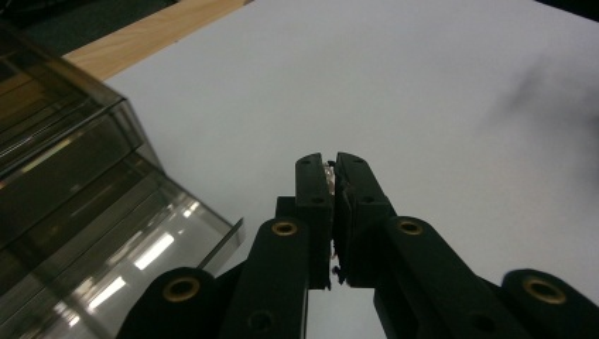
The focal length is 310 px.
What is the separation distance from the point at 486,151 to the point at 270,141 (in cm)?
19.5

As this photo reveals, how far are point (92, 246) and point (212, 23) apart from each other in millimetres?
285

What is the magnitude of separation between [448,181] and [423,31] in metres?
0.22

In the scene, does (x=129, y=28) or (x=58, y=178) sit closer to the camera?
(x=58, y=178)

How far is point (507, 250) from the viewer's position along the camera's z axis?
0.23m

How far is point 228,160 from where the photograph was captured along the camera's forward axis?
0.836ft

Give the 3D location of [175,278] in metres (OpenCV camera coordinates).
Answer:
(-0.024, 0.021, 0.060)

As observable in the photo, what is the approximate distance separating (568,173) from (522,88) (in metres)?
0.11

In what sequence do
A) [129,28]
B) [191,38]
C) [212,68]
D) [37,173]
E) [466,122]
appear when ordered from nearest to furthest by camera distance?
[37,173] → [466,122] → [212,68] → [191,38] → [129,28]

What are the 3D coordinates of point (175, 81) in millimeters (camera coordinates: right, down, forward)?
(-123, -88, 303)

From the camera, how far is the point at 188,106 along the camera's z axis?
0.937 feet

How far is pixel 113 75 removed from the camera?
0.30m

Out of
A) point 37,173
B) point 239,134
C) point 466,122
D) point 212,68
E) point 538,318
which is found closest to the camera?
point 538,318

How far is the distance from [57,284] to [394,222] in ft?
0.64

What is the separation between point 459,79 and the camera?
1.078 feet

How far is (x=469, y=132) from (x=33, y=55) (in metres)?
0.33

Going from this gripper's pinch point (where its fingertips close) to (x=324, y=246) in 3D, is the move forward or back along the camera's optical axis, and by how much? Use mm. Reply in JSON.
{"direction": "back", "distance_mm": 34}

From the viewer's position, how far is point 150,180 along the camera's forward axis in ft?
0.61

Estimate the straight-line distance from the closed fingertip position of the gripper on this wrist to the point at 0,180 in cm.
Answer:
12.9

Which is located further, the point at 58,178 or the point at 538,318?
the point at 58,178

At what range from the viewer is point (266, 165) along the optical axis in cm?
25.4

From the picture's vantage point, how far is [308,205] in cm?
8.0

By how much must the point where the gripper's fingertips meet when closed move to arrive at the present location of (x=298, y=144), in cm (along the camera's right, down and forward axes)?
(-1.0, -2.9, 15.5)

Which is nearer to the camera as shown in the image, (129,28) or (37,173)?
(37,173)

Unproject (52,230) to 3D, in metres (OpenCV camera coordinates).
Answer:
(-0.123, 0.030, 0.151)

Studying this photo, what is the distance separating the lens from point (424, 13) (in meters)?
0.40

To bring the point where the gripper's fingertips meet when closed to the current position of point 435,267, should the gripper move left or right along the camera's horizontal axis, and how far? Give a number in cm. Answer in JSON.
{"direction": "right", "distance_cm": 1.7}
